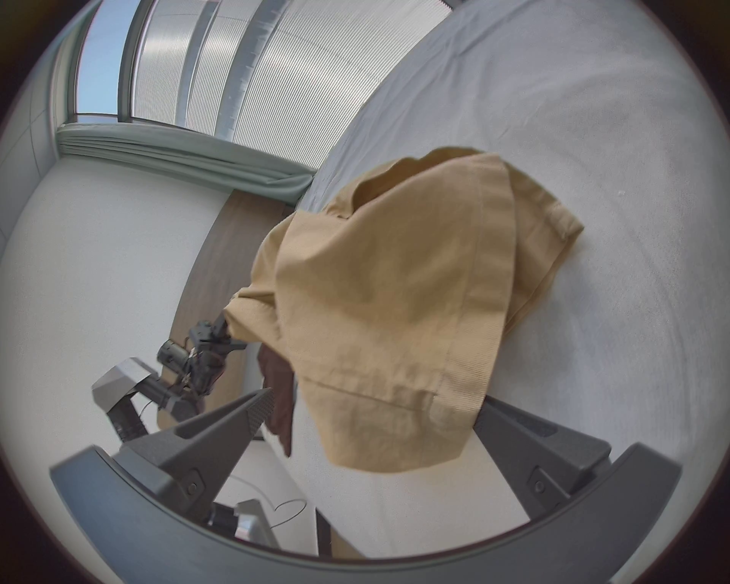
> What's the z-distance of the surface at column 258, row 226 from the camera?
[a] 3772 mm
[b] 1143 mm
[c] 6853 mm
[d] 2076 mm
b
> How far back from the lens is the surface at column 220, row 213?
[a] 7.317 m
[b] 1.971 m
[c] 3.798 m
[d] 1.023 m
d
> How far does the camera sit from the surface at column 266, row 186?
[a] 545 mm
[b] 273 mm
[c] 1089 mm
c
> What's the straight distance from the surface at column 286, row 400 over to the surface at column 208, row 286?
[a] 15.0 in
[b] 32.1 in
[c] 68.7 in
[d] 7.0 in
b
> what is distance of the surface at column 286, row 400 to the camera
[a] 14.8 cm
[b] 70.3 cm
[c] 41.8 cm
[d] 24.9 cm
c
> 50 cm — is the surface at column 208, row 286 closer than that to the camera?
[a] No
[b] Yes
a
